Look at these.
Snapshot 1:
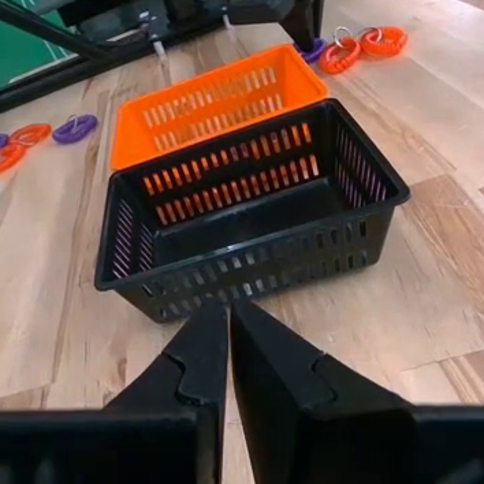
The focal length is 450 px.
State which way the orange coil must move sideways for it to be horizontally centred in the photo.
left

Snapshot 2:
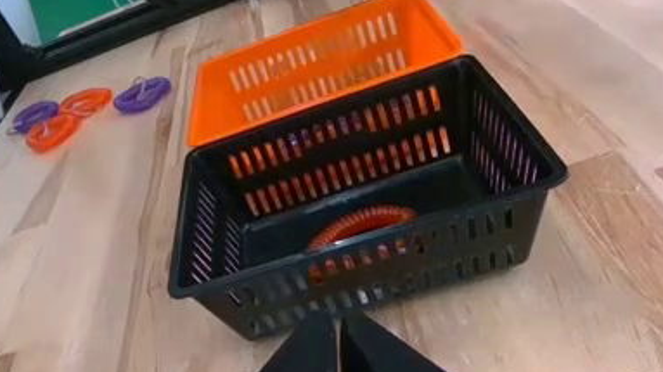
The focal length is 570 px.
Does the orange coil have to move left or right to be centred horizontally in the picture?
right

